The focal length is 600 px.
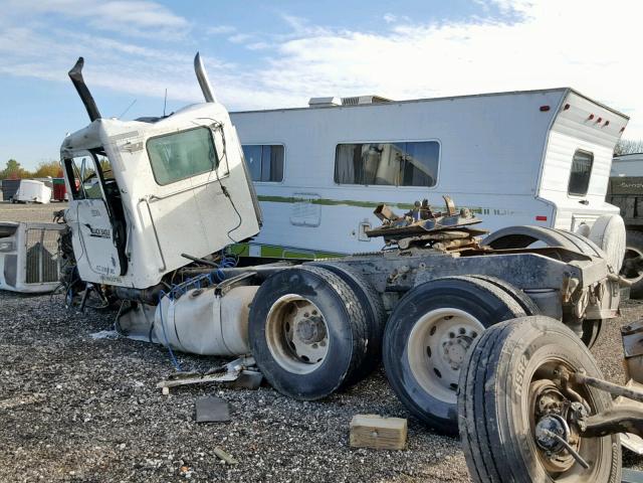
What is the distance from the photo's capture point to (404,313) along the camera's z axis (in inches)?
161

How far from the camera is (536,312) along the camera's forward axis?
387cm

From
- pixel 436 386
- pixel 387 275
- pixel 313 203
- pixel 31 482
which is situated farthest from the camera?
pixel 313 203

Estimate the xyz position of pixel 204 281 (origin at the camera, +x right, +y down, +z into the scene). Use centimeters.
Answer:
(-125, 42, 640)

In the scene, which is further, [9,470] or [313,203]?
[313,203]

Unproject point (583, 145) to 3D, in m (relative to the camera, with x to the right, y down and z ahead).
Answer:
(3.59, -1.32, 8.22)

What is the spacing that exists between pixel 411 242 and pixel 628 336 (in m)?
1.70

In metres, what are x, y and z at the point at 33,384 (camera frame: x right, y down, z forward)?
(-2.44, 1.22, 5.09)

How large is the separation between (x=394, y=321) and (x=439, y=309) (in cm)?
35

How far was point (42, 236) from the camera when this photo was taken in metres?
8.78

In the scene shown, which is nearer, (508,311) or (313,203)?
(508,311)

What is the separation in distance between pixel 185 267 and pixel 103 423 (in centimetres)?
271

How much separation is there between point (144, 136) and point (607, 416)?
5063mm

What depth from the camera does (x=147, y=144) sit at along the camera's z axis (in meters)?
6.27

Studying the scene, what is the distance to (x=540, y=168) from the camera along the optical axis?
7262 millimetres

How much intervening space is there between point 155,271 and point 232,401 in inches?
85.4

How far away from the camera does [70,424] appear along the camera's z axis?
424cm

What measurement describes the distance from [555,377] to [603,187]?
708 cm

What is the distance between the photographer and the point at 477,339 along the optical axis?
295 cm

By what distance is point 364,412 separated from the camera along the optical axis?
4.39 metres

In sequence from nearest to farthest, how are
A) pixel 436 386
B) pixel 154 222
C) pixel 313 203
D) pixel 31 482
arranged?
pixel 31 482 < pixel 436 386 < pixel 154 222 < pixel 313 203

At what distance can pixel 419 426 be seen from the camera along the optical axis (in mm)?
4090

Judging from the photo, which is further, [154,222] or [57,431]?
[154,222]
